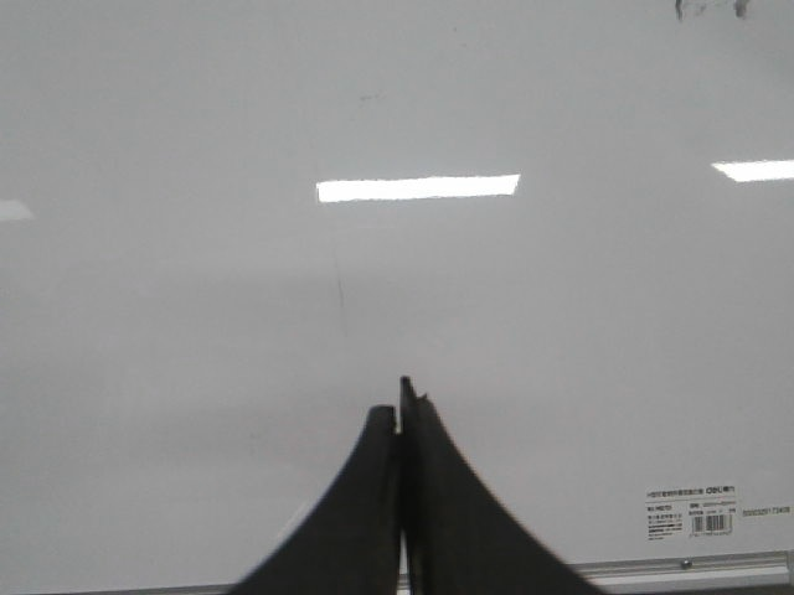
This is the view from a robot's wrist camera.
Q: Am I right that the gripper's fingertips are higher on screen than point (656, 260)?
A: no
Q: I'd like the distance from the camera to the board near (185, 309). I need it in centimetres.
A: 30.7
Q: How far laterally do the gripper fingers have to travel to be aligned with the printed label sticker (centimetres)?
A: 15.8 to the right
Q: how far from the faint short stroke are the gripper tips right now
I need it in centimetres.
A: 19.6
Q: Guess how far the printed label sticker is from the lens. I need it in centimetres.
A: 32.5
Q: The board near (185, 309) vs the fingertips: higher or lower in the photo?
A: higher
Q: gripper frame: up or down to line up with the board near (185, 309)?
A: down
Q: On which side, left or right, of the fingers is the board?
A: left
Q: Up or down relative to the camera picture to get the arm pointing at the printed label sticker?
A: down
